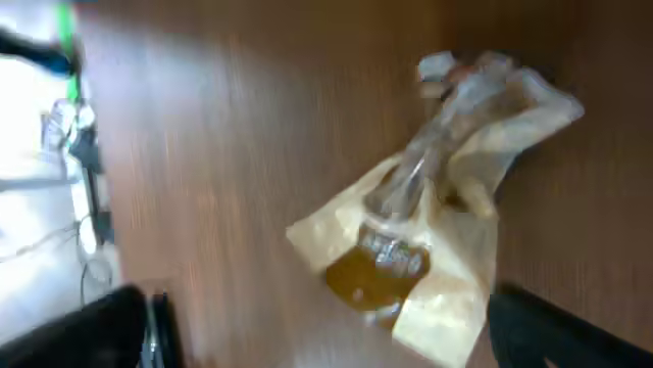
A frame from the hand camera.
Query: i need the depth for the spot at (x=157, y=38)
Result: 34.9 cm.
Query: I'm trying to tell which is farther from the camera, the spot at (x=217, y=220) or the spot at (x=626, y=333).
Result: The spot at (x=217, y=220).
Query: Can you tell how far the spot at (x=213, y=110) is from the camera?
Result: 33.4 cm.
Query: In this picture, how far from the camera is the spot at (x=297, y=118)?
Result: 30.8 cm.
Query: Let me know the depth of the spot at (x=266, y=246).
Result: 32.6 cm.
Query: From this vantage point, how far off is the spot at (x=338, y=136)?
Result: 29.7 cm.
